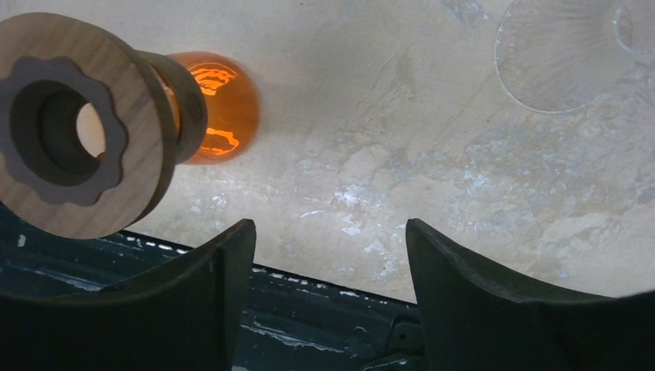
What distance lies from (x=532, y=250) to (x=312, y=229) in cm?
18.9

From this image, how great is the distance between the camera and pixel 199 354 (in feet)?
0.294

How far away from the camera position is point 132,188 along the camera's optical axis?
15.0 cm

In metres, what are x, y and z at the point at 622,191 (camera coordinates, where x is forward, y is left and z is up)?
(0.261, -0.228, 0.000)

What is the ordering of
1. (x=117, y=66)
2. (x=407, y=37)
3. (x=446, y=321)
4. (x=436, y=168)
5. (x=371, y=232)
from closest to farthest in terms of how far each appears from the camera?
(x=446, y=321), (x=117, y=66), (x=407, y=37), (x=436, y=168), (x=371, y=232)

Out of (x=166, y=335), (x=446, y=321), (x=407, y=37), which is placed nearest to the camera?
(x=166, y=335)

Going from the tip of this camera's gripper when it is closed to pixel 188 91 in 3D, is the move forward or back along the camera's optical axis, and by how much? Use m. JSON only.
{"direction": "forward", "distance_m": 0.038}

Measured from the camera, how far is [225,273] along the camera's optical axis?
0.109m

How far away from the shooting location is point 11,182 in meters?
0.156

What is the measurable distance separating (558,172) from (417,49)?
0.485 ft

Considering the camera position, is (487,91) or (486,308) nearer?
(486,308)

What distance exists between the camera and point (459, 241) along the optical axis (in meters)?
0.287

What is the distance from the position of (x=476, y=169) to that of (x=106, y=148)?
24.9cm

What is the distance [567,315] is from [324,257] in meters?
0.265

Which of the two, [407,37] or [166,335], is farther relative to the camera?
[407,37]

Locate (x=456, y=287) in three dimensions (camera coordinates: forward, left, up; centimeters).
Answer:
(9.3, -3.4, -2.7)

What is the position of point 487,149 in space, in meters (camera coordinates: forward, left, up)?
(0.266, -0.122, 0.033)

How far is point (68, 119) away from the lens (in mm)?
167

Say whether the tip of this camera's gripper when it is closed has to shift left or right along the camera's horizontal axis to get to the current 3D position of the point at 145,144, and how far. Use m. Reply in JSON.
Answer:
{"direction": "left", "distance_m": 0.080}

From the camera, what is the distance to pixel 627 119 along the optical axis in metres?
0.248

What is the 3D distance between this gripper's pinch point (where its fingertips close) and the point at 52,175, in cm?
13.4

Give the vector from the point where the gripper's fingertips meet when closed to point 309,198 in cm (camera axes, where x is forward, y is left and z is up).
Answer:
(14.3, 2.0, 0.9)

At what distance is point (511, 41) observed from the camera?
0.244 metres

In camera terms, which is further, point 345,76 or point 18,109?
point 345,76

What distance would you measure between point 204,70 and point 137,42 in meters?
0.072

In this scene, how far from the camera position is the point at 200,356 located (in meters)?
0.090
